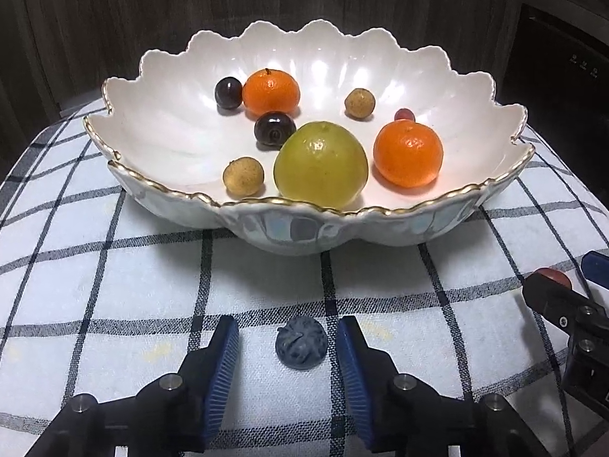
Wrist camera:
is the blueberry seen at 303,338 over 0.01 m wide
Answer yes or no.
Yes
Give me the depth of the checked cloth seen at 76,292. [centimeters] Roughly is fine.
About 14 cm
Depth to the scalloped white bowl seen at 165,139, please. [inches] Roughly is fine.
About 8 in
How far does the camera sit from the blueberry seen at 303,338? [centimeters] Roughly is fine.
About 12 cm
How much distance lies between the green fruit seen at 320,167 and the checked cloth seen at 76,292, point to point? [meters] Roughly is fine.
About 0.14 m
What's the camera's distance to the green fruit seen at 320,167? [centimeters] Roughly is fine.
About 14 cm
